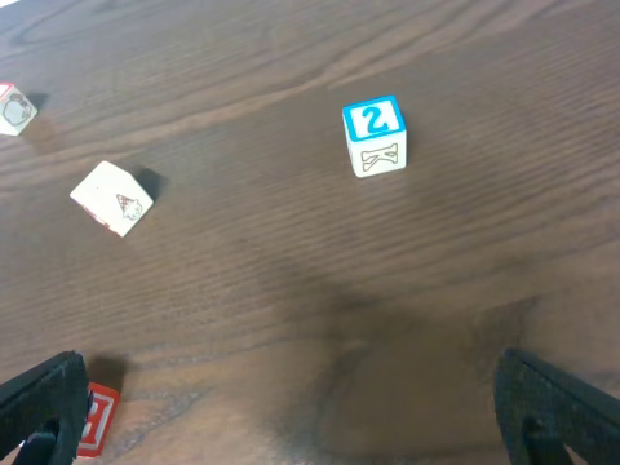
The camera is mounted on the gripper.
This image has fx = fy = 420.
Question: Before I do anything, I need to know how wide the cube located at [373, 122] is. (Unit: centimetres)
Answer: about 3.0cm

